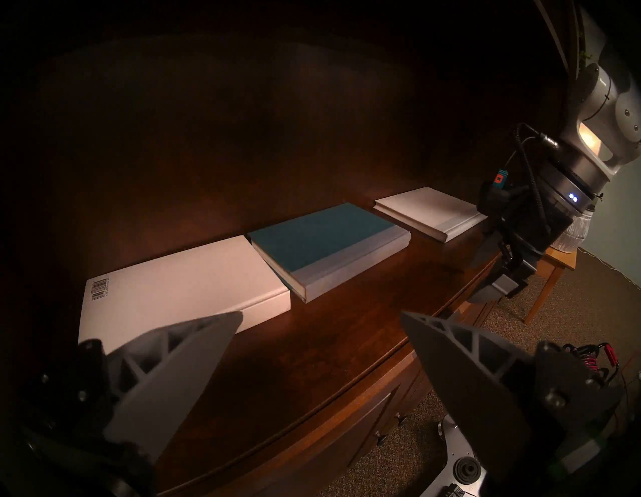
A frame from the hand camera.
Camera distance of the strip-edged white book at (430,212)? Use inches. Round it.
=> 21 in or so.
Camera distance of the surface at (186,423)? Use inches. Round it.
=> 7 in or so.
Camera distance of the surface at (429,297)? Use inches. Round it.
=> 14 in or so.
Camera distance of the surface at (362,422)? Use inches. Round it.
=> 11 in or so.
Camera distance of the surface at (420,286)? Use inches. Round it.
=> 14 in or so.
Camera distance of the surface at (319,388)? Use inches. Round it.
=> 9 in or so.
